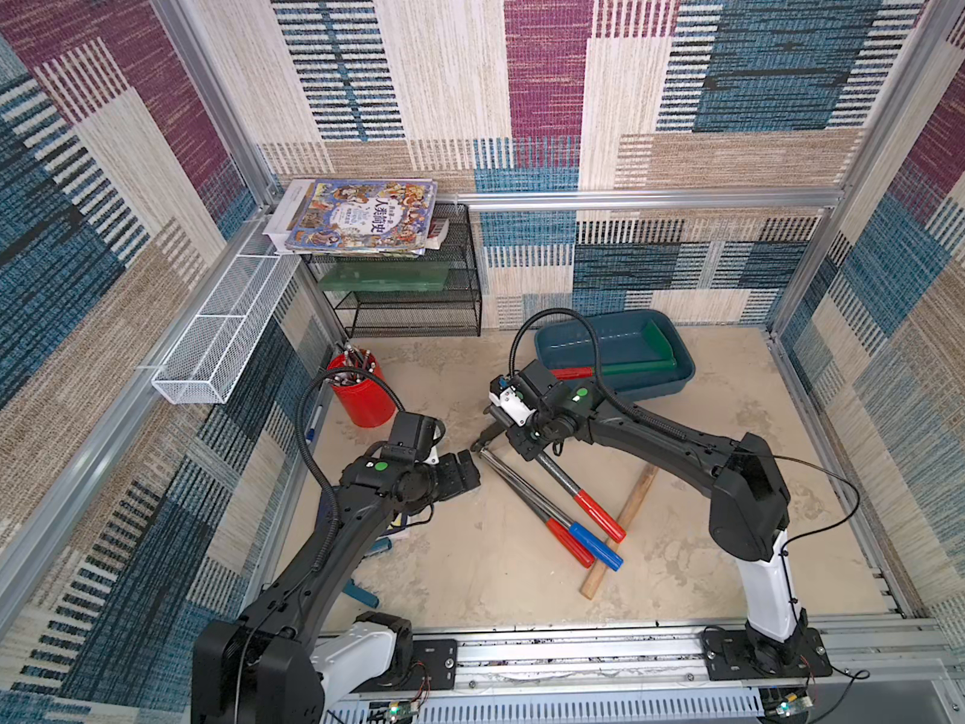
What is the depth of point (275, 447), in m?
0.97
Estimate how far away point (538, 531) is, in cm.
88.7
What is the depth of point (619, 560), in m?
0.81
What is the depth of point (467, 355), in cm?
118.8
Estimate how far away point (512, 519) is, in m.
0.91
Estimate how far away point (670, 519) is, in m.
0.91
